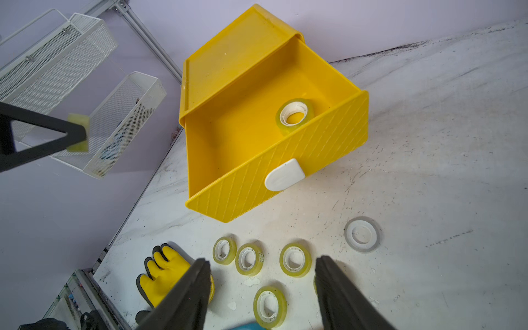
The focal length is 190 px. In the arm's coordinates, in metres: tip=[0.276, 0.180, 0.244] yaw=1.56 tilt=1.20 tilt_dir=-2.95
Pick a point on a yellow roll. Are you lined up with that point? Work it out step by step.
Yellow roll: pixel (296, 106)
Going straight down, the gripper lands at: (338, 304)
Error right in the picture ≈ 0.022 m (measured parallel to the ground, though from here the point appears left of the landing spot)
Error up in the picture ≈ 0.181 m
Picture right, in the arm's axes = (cos(yaw), sin(yaw)) = (cos(1.56), sin(1.56)) = (0.011, 1.000)
Picture up, in the arm's axes = (-sin(yaw), cos(yaw)) = (-1.000, 0.011)
Move = error right × picture right + error up × picture up = 0.022 × (0.011, 1.000) + 0.181 × (-1.000, 0.011) = (-0.181, 0.024) m
New position = tip + move = (0.276, 0.180) + (-0.181, 0.024) = (0.095, 0.204) m
Length of the move = √((-0.181)² + 0.024²) = 0.183 m
Lined up (within 0.02 m)? 0.183 ≥ 0.02, so no
